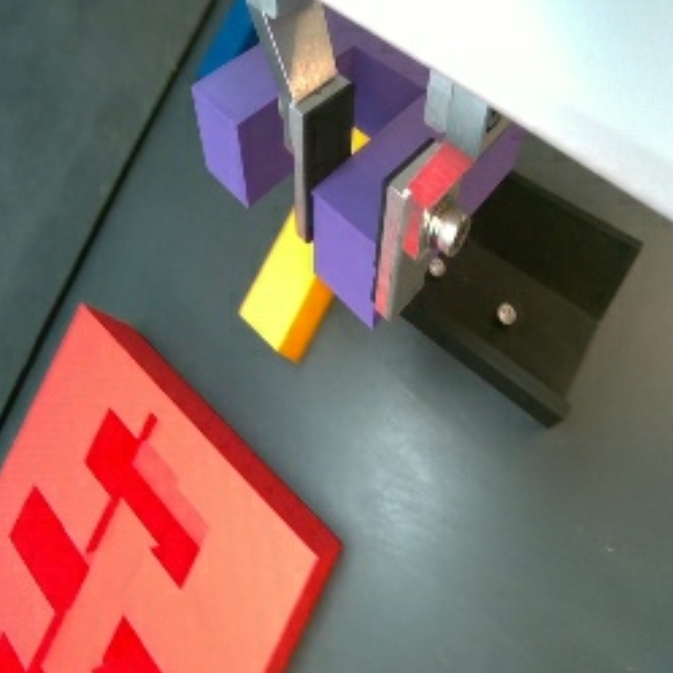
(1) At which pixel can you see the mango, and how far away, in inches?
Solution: Not in view.
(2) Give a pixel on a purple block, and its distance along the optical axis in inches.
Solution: [258, 120], 7 inches
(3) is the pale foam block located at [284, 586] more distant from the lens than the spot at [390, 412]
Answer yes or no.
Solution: No pale foam block visible.
